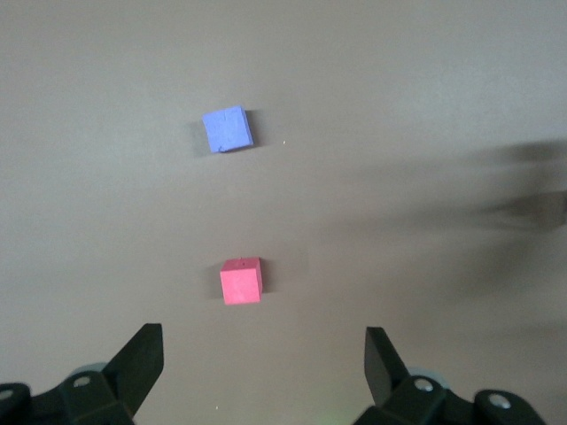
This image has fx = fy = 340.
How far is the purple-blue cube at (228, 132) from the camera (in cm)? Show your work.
Real size ≈ 6.4 cm
Endpoints: (222, 109), (233, 151)
Size in the image = √((233 − 222)² + (151 − 109)²) = 43 px
Distance = focal length × real size / size in the image = 340 × 6.4 / 43 = 50.6 cm
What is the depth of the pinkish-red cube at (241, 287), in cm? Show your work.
Real size ≈ 8.1 cm
Endpoints: (239, 258), (243, 303)
Size in the image = √((243 − 239)² + (303 − 258)²) = 45 px
Distance = focal length × real size / size in the image = 340 × 8.1 / 45 = 61.2 cm
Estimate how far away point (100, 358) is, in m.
0.658
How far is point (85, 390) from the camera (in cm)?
9.9
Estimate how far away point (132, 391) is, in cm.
12.2
